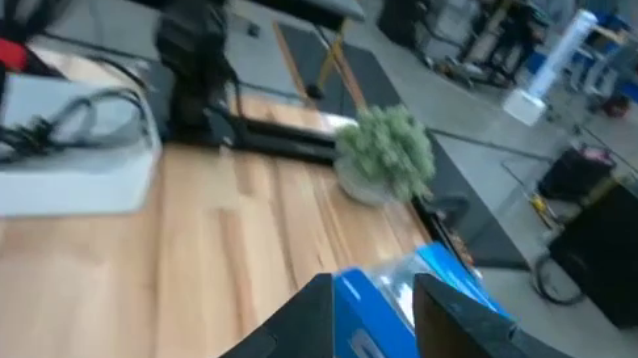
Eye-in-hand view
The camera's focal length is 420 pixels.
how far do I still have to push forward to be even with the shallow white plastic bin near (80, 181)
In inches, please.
11.5
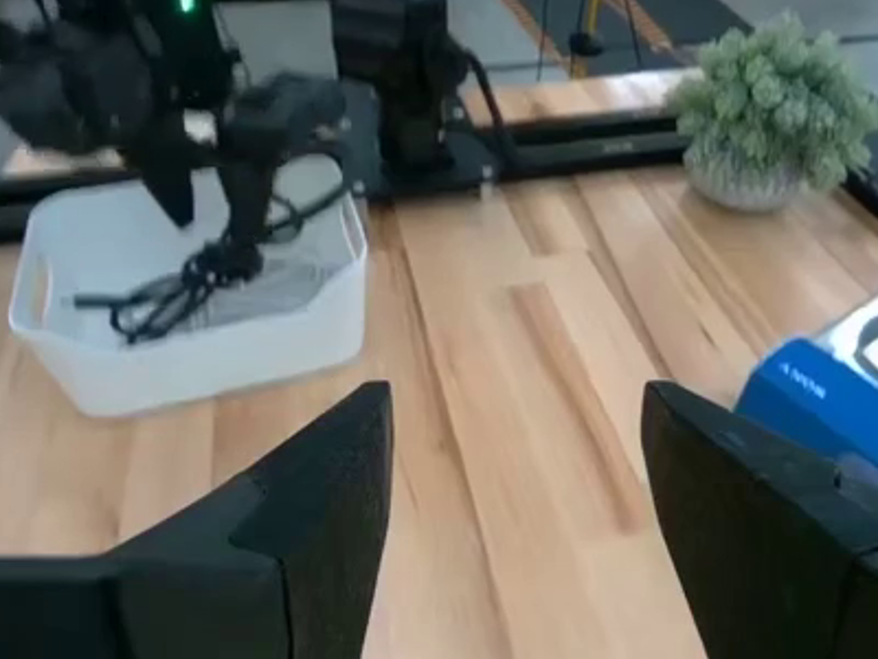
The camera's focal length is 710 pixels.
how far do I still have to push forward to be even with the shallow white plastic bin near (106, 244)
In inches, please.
14.0
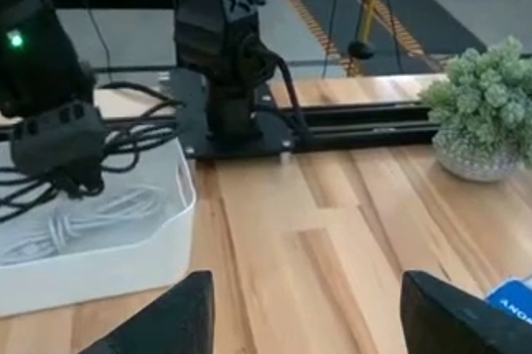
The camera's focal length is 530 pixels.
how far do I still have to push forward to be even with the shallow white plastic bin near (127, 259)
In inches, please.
11.1
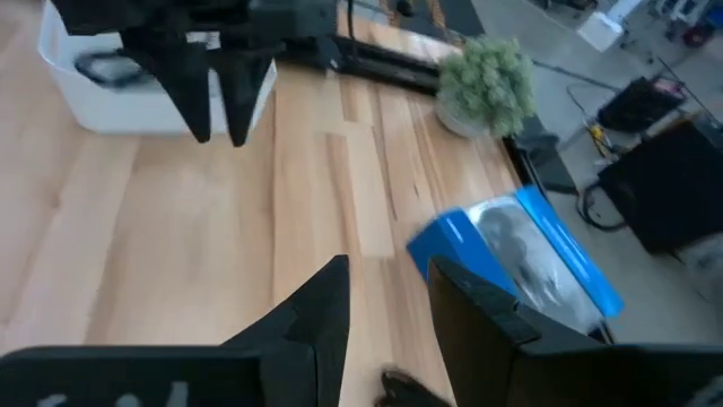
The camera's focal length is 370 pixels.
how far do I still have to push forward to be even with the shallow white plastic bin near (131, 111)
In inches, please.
10.2
